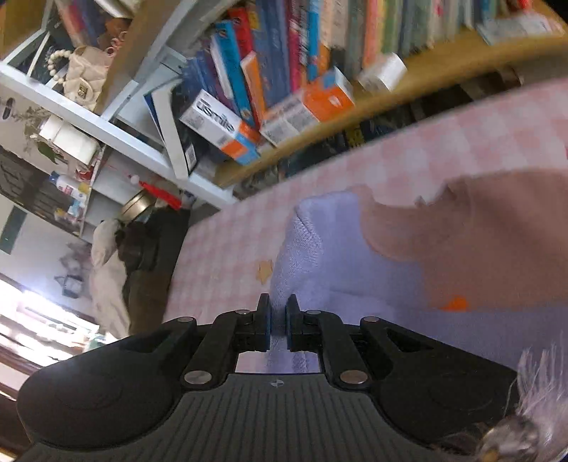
- Point to the pink checked bed sheet, then give the depth in centimetres. Format: JSON
- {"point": [390, 159], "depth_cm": 27.9}
- What's the spatial distance between the spot at pixel (232, 331) and the spot at pixel (186, 103)? (in centimetres) Format: JSON
- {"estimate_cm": 40.8}
